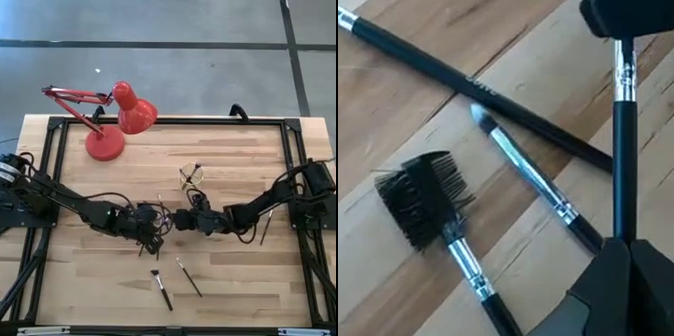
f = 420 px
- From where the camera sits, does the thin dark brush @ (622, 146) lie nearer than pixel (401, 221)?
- Yes.
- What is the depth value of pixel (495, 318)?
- Around 13.4cm.
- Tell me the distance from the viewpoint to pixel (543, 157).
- Around 15.0cm.
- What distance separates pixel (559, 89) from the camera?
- Around 15.7cm.
